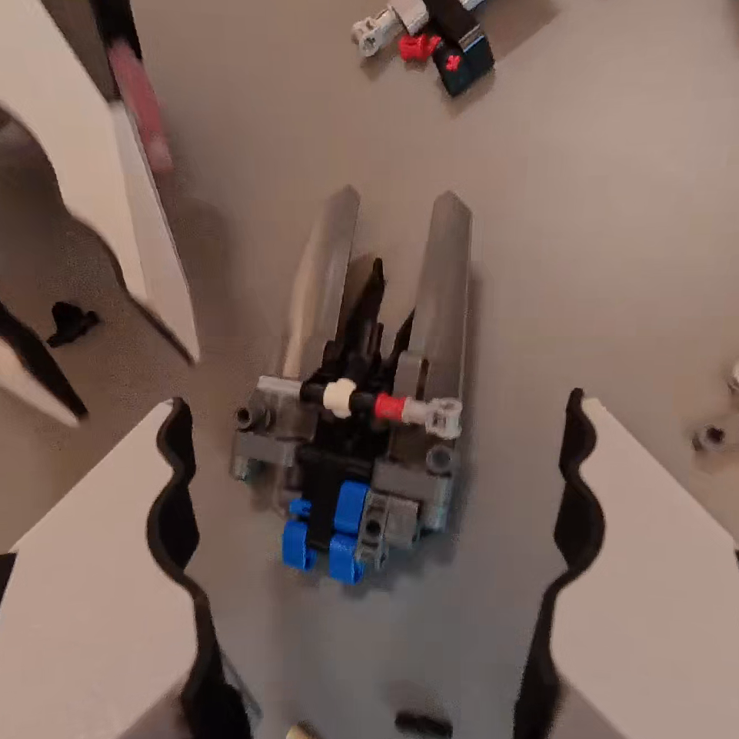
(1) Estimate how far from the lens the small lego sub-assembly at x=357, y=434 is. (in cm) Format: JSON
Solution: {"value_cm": 18.2}
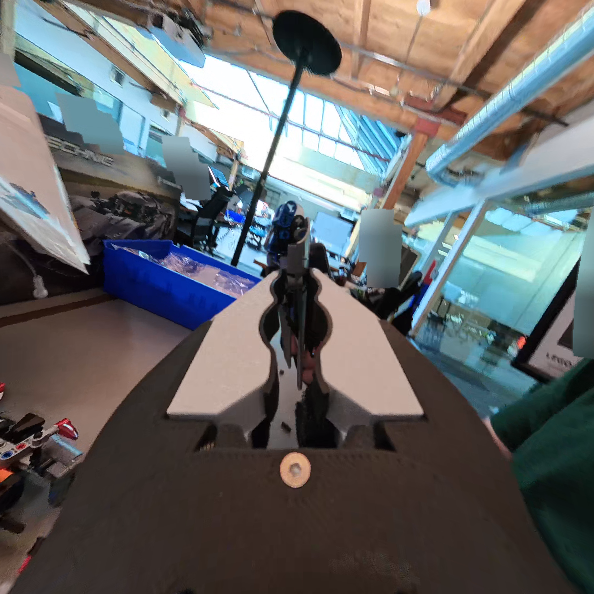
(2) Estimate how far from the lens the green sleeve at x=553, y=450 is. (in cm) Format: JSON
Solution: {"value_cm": 26.7}
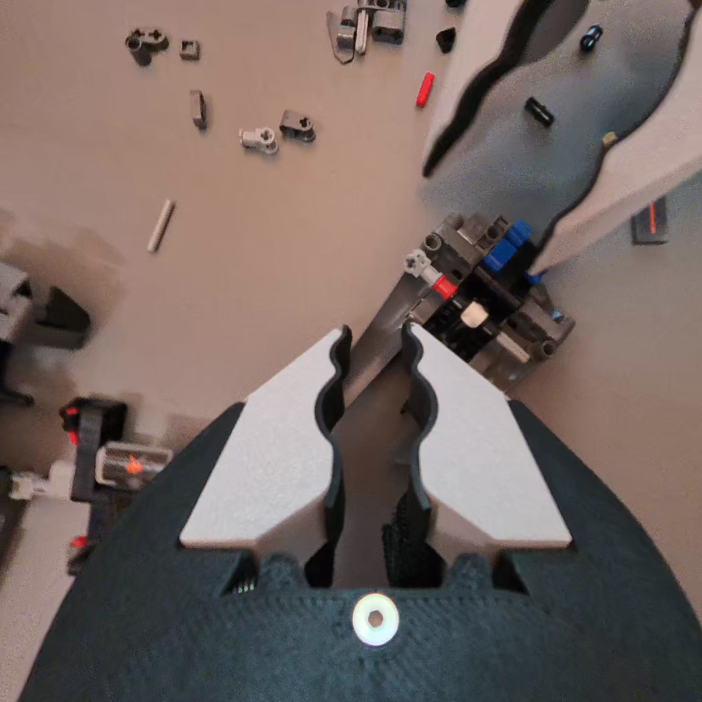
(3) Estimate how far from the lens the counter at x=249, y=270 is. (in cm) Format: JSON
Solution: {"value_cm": 17.0}
